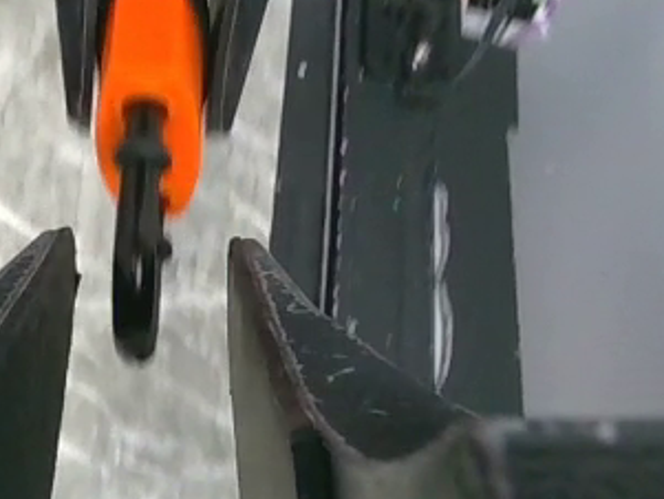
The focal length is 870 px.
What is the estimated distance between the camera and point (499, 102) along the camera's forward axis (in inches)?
23.26

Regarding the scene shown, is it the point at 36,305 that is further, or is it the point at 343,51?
the point at 343,51

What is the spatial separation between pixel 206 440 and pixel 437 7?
322 mm

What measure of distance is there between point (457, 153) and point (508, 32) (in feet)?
0.365

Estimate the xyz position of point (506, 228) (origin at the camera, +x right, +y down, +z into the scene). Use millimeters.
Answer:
(106, -15, 560)

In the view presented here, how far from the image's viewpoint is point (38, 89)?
47.4 centimetres

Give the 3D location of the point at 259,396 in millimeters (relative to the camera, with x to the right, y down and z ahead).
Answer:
(-8, 16, 95)

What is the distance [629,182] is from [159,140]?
0.514 meters

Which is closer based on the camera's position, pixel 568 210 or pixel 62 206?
pixel 62 206

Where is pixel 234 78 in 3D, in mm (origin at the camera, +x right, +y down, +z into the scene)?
(-20, -36, 177)

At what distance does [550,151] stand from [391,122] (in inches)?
4.44

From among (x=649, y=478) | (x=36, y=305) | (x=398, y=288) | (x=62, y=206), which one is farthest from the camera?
(x=398, y=288)

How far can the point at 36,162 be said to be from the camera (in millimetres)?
461

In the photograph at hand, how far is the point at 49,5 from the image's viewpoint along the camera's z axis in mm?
493

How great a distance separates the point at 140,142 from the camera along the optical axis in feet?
0.487

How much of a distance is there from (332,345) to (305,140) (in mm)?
443

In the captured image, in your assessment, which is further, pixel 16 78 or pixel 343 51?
pixel 343 51

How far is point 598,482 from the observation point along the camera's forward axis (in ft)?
0.117

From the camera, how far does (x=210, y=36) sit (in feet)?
0.569

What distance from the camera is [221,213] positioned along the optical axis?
49.5cm

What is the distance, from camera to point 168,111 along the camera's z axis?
0.153 meters

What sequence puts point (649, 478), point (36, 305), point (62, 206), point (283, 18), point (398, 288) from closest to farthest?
point (649, 478) < point (36, 305) < point (62, 206) < point (398, 288) < point (283, 18)

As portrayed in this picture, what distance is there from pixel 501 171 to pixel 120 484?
306mm
